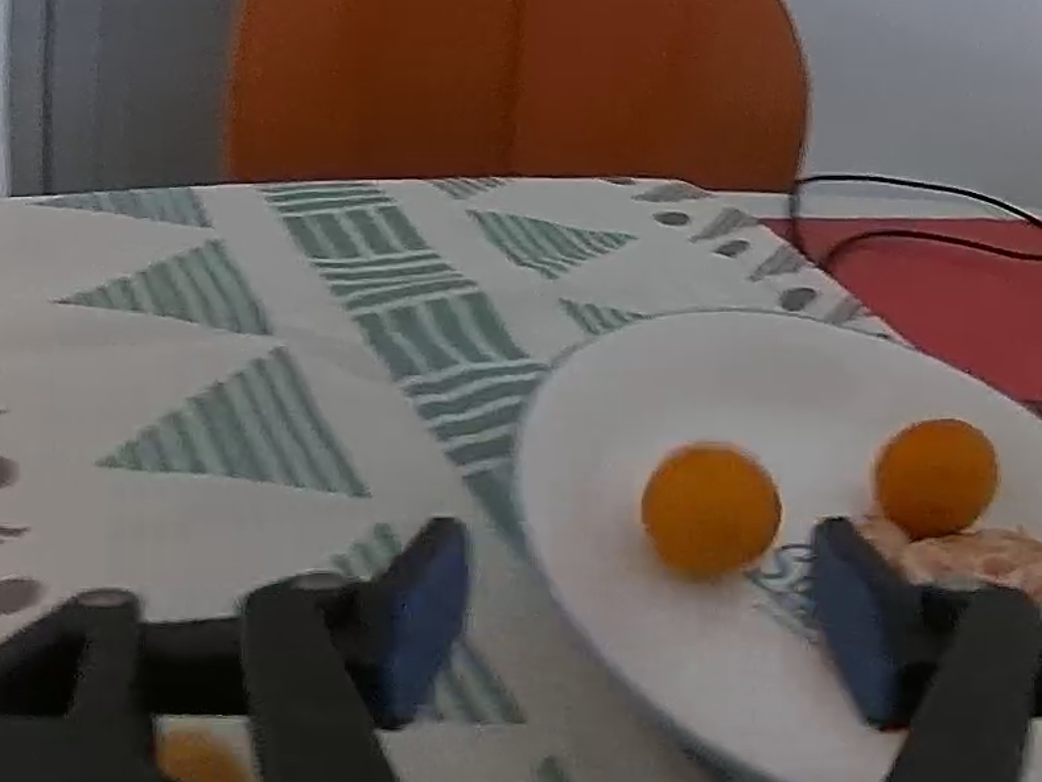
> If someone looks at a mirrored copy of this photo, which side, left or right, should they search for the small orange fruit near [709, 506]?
left
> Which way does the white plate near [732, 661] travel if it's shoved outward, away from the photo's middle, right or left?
right
